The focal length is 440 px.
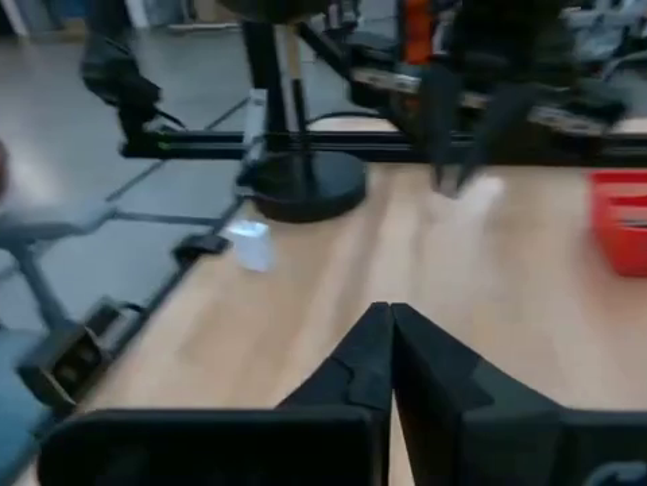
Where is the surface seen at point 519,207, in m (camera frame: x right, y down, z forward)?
(0.225, -0.041, 0.487)

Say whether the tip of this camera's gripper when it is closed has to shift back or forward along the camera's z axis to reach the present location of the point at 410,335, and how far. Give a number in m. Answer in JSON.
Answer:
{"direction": "back", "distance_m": 0.024}

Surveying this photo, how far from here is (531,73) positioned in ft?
0.86

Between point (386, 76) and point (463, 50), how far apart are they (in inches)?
2.09

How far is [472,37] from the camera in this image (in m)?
0.27

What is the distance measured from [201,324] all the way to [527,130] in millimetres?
301

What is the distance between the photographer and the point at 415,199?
530 millimetres

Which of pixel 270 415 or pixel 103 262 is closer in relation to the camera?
pixel 270 415

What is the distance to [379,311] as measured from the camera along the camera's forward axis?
0.10 metres

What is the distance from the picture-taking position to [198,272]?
0.45 metres

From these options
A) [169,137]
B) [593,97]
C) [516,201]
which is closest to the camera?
[593,97]

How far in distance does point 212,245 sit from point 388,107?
25.3cm

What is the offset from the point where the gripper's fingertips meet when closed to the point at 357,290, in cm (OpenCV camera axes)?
(1.6, 2.5, 29.0)

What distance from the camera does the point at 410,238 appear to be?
460mm

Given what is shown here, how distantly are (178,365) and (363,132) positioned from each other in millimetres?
462

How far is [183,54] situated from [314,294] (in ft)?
15.78

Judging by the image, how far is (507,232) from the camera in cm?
44.9

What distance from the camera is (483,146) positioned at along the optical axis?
260 millimetres

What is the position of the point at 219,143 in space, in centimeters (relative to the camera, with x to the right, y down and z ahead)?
(-16.8, -16.0, 71.2)

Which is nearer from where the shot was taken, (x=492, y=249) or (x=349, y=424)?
(x=349, y=424)

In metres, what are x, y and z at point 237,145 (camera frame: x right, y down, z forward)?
(-0.136, -0.156, 0.702)

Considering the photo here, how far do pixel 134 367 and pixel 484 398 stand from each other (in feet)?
1.14

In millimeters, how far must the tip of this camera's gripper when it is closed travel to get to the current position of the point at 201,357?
280

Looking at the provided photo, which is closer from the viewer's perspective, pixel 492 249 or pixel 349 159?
pixel 492 249

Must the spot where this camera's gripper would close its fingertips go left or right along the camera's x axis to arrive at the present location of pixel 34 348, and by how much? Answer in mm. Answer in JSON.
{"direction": "left", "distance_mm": 215}

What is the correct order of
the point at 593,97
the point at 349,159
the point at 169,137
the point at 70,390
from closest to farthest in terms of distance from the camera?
the point at 593,97 → the point at 70,390 → the point at 349,159 → the point at 169,137

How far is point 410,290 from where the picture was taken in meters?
0.39
